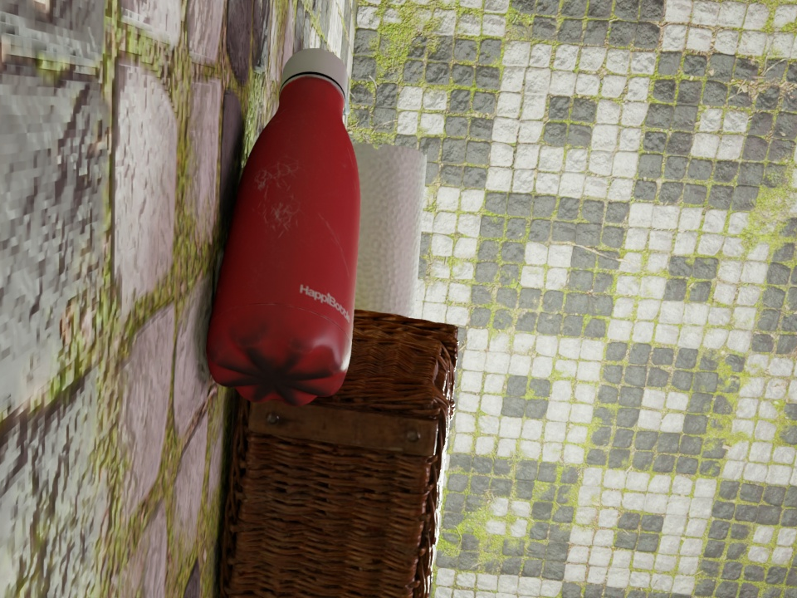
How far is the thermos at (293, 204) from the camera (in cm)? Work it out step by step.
Edges: (309, 49), (273, 401)
Physical size parallel to the image plane ≈ 20.5 cm
Size in the image = √((309 - 273)² + (401 - 49)²) = 354 px
Focal length ≈ 760 px
Depth = focal length · physical size / size in the image = 760 · 20.5 / 354 = 44.0 cm
